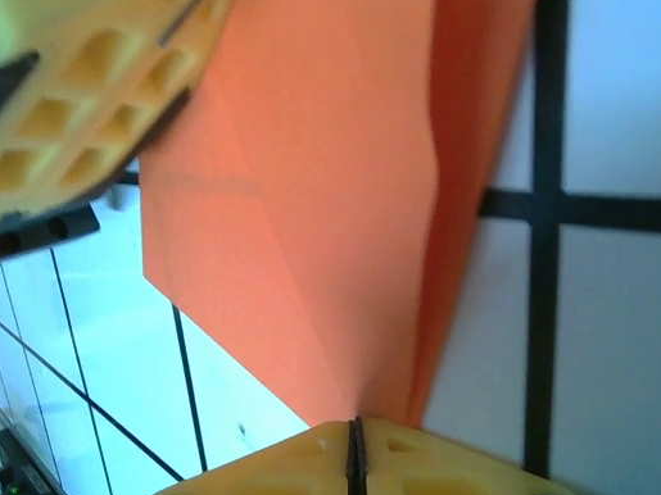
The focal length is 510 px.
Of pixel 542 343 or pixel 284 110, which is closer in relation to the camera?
pixel 542 343

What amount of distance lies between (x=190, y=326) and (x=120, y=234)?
1.61 inches

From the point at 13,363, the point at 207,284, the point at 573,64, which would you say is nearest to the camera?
the point at 573,64

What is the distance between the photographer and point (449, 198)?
6.9cm

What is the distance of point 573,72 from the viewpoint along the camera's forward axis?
2.15 inches

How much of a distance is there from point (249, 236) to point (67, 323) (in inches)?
5.98

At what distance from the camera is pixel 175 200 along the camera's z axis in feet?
0.405

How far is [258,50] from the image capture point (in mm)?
87

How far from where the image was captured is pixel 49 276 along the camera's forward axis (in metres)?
0.219

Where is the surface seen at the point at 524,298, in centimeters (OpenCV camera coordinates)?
(2.5, 0.7, 6.5)

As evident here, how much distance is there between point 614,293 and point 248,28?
0.229ft

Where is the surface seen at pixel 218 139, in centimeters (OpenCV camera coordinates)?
(-2.3, -2.2, 10.4)

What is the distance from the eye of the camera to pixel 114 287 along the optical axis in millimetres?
168

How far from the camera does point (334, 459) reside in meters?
0.073

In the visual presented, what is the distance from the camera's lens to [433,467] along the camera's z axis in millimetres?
70

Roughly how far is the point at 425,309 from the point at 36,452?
0.377 meters

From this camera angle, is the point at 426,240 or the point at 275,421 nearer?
the point at 426,240

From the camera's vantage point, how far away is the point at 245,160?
100mm

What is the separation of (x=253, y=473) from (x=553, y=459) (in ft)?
0.136

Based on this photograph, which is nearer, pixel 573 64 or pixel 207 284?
pixel 573 64

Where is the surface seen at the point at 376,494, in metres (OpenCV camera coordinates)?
(0.006, 0.032, 0.064)

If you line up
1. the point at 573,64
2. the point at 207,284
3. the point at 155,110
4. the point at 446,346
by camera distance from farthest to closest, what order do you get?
1. the point at 207,284
2. the point at 155,110
3. the point at 446,346
4. the point at 573,64
